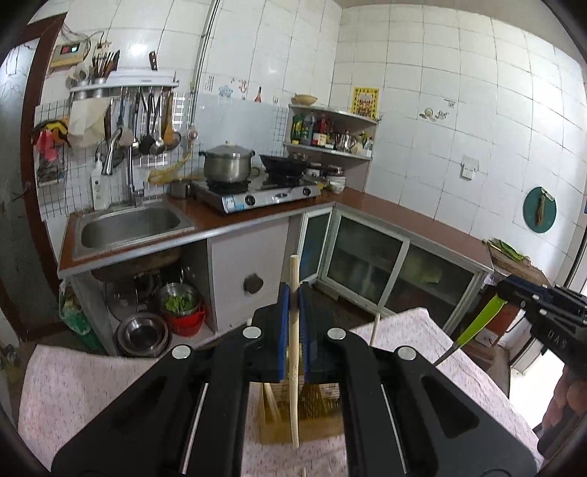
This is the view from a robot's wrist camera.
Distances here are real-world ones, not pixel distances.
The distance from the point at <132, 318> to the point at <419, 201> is 208.5 cm.
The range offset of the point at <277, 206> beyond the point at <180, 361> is 111.7 cm.
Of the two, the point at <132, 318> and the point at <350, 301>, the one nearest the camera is the point at <132, 318>.
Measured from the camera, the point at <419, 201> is 160.7 cm away.
